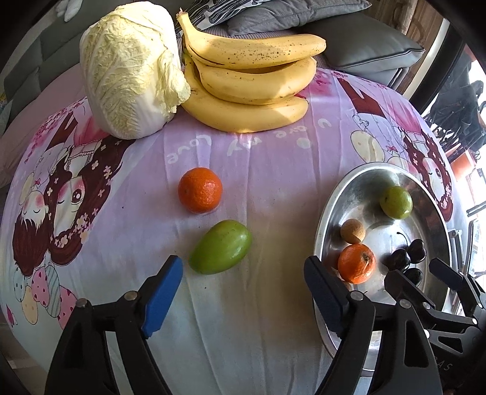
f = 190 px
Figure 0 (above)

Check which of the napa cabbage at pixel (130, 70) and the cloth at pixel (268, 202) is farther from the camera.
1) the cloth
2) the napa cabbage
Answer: 1
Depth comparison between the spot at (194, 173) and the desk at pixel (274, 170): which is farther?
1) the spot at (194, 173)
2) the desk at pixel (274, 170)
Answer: 2
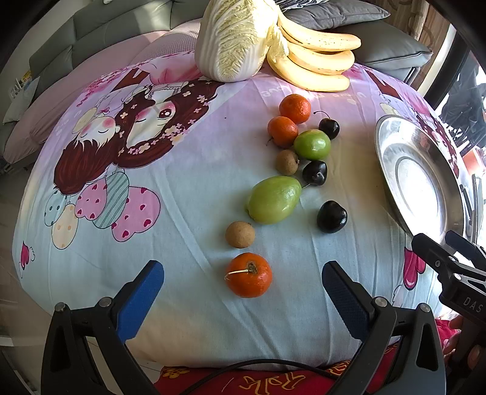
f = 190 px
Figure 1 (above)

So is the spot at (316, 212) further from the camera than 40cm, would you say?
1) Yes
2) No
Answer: 2
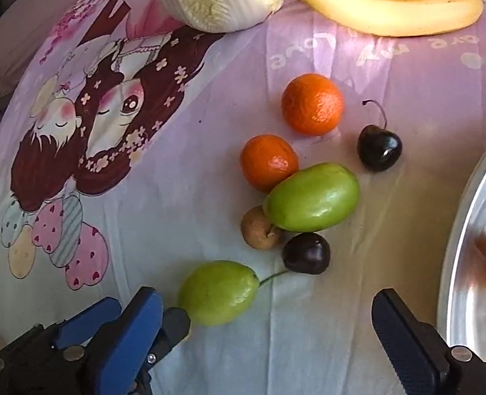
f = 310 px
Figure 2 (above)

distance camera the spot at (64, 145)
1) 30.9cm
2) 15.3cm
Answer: 1
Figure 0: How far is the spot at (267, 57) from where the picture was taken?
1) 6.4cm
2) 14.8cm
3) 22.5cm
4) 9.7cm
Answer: 2
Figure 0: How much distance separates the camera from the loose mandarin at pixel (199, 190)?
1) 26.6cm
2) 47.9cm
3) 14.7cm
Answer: 3
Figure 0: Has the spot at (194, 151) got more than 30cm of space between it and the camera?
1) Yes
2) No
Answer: 2
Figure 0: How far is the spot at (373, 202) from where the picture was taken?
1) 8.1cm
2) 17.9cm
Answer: 2
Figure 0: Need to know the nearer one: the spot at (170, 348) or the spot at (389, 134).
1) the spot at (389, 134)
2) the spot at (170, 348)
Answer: 2
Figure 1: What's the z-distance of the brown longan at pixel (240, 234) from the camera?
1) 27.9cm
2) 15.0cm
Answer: 2
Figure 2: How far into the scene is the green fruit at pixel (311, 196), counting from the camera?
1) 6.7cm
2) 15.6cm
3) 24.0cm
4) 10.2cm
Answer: 2
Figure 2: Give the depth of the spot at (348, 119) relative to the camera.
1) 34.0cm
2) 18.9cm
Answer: 2
